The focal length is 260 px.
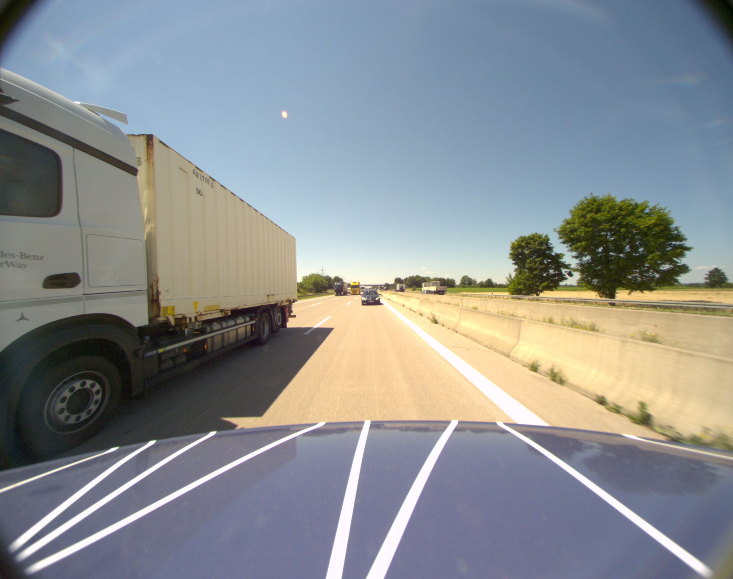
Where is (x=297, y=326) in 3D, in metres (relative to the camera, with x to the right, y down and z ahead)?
(-3.28, 1.59, 12.02)

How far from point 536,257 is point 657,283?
50.2ft

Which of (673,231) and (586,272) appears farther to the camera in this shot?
(586,272)

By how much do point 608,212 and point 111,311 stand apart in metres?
35.3

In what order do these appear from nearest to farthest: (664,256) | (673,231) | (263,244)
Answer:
(263,244) → (664,256) → (673,231)

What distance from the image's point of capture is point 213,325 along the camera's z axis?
16.7 feet

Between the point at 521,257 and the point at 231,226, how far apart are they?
45451 mm

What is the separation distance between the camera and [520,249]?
39489 millimetres

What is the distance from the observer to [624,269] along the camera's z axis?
995 inches

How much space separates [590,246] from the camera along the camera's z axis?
86.9 feet

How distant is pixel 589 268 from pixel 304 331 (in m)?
33.2

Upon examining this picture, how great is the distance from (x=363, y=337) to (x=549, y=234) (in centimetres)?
4084

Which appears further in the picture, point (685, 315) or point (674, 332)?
point (685, 315)

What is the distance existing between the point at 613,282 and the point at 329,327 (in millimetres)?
32012

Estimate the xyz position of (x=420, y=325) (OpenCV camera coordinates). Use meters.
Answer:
(2.27, 1.44, 11.08)

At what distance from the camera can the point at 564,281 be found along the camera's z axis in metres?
39.2

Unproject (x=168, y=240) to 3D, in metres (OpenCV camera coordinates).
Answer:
(-3.05, -0.79, 3.94)

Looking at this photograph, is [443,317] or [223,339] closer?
[223,339]

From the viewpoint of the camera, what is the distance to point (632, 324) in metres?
5.14

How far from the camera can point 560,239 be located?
96.9 ft

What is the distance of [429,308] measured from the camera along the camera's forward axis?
519 inches

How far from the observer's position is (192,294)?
4.46 meters

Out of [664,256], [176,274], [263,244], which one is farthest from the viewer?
[664,256]
